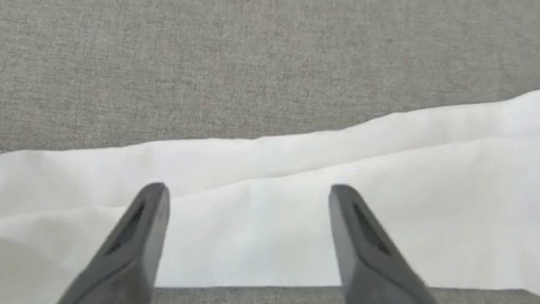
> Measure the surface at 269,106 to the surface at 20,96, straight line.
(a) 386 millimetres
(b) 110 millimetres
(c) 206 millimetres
(b)
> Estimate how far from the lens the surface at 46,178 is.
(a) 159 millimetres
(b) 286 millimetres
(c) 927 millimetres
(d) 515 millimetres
(a)
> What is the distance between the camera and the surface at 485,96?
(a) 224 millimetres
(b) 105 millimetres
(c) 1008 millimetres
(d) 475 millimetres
(a)
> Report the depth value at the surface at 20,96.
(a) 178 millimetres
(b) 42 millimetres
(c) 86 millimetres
(a)
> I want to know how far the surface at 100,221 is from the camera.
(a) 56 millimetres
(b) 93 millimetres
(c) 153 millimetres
(c)
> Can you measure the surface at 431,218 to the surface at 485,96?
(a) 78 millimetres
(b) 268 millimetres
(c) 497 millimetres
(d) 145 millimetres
(a)
